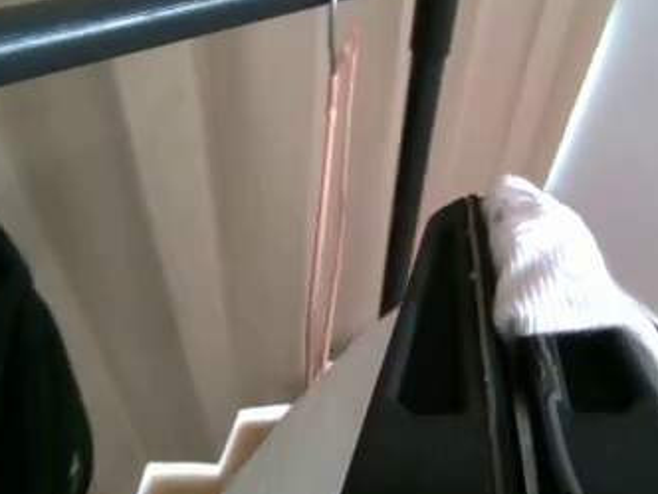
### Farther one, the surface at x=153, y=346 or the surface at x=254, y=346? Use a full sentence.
Of the surface at x=153, y=346 and the surface at x=254, y=346, the one sitting further away is the surface at x=254, y=346.

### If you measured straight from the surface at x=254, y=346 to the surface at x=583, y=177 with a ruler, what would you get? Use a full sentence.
From the surface at x=254, y=346 to the surface at x=583, y=177 it is 0.87 m.

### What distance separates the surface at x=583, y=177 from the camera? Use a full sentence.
The estimated depth of the surface at x=583, y=177 from the camera is 1.50 m.

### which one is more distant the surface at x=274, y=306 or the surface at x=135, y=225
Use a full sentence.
For the surface at x=274, y=306 versus the surface at x=135, y=225, the deeper object is the surface at x=274, y=306.

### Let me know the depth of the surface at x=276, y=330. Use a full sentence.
The camera is separated from the surface at x=276, y=330 by 1.23 m.

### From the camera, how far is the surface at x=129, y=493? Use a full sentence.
The depth at the surface at x=129, y=493 is 1.23 m.

